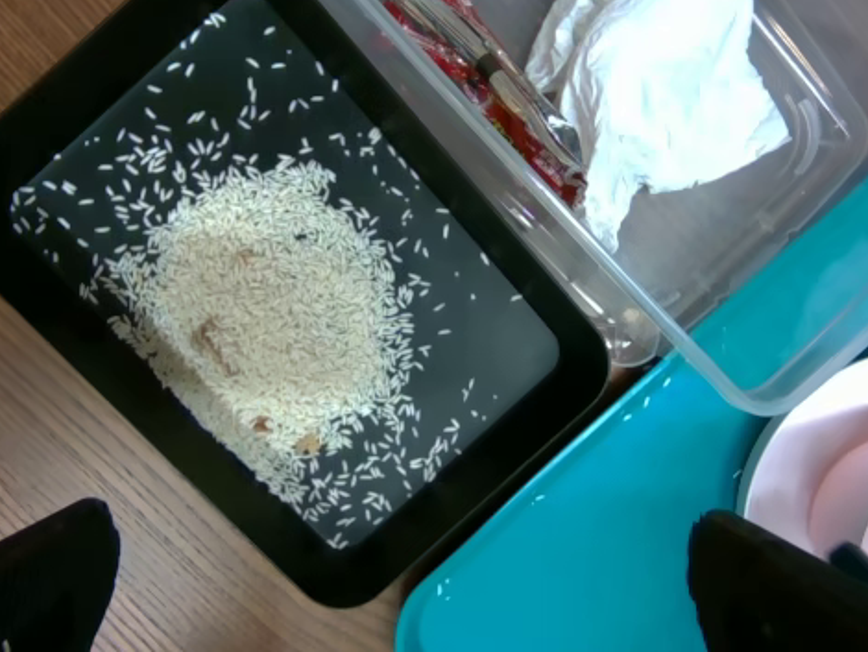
Quick sanity check: is the black tray at pixel (58, 115) closer than 50 centimetres to the end effector tips?
yes

